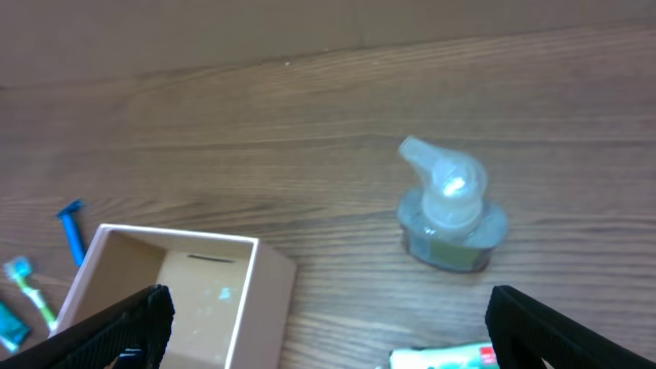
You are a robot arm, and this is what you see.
Question: Is the bottle further left than the gripper is? (Y/N)
Answer: N.

Question: how far in front of the tool tip is the bottle, along the approach
(Unit: cm) Round it.
Answer: Roughly 12 centimeters.

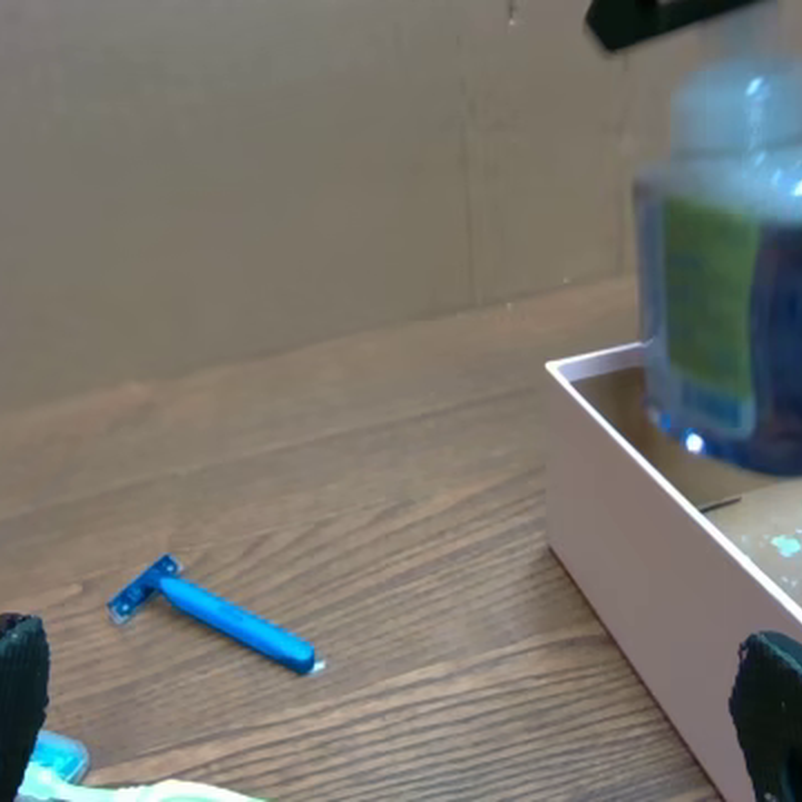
Question: Is the blue razor further left than the gripper is? (Y/N)
Answer: Y.

Question: how far in front of the tool tip is the blue razor, along the approach
(Unit: cm) Round it.
Answer: Roughly 19 centimeters.

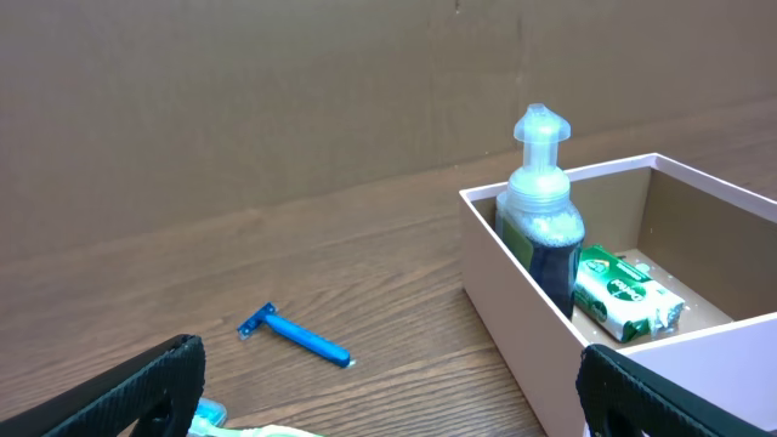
Question: Is the bottle further left than the gripper is? (Y/N)
Answer: N.

Question: how far in front of the tool tip is the bottle, along the approach
(Unit: cm) Round it.
Answer: Roughly 17 centimeters.

